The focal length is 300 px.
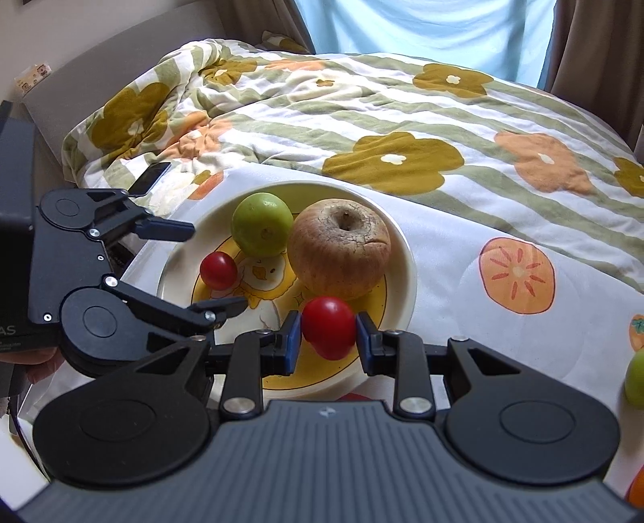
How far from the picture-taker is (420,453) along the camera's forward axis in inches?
1.68

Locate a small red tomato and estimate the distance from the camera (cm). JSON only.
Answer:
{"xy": [218, 270], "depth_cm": 22.7}

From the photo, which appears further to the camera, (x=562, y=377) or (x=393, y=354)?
(x=562, y=377)

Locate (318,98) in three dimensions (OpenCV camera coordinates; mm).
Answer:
(-22, -462, 843)

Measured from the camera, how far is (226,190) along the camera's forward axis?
332 millimetres

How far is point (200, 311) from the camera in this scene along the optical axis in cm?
16.5

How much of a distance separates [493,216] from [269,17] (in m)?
1.516

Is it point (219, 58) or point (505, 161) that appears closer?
point (505, 161)

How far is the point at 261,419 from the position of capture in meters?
0.053

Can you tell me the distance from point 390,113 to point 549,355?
2.447 ft

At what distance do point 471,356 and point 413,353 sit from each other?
0.019 metres

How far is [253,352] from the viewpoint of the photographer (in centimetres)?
8.4

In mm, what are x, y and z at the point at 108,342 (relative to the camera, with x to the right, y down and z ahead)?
(-96, 42, 102)

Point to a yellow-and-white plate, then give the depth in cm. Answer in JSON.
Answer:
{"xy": [405, 258], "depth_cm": 20.8}

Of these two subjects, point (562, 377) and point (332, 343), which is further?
point (562, 377)

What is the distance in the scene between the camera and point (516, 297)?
0.213 metres

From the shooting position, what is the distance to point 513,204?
19.74 inches

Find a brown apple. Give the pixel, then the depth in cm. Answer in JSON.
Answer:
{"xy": [340, 246], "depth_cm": 18.3}

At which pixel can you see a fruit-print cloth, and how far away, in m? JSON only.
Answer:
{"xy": [463, 258], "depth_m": 0.243}

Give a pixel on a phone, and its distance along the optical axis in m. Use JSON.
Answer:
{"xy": [151, 177], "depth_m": 0.698}

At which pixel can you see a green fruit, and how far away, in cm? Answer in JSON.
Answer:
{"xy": [262, 223], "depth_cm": 22.9}

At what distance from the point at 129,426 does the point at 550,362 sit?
0.259 meters

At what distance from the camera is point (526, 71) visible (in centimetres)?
97.6
